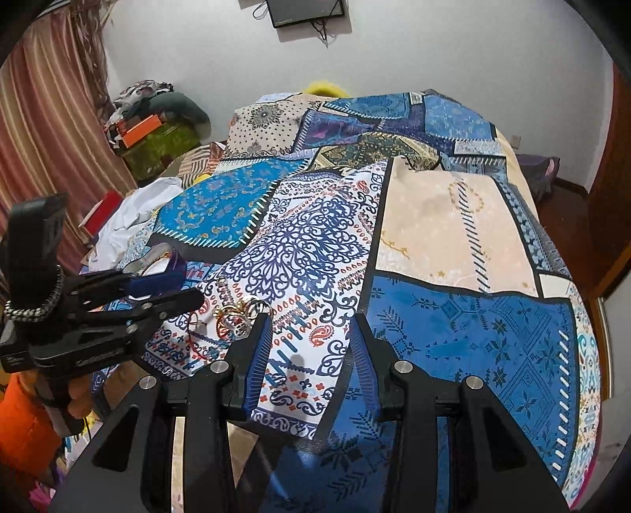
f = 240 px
Prompt: how much further is the surface at (327, 81) than the surface at (437, 174) from the cam
Response: 85.9 centimetres.

Prompt: Measured from the camera, is the surface at (184, 123) farther than the surface at (463, 316)?
Response: Yes.

Prompt: Given 64 centimetres, is the surface at (255, 86) nearer the camera than that?
Response: No.

Prompt: Tell me the distance between the camera and the surface at (173, 90).
Response: 129.8 centimetres.

Prompt: Give me the range from the camera to the surface at (368, 308).
Response: 16.4 centimetres.

Prompt: How much is the distance from the surface at (437, 174) to the surface at (463, 316)?
Response: 21.6 centimetres.

Prompt: What distance separates the surface at (327, 81) from the surface at (184, 123)?
Response: 105.2 centimetres.

Prompt: What's the distance between the surface at (255, 86) and the surface at (173, 90)?
Response: 70.8 centimetres.

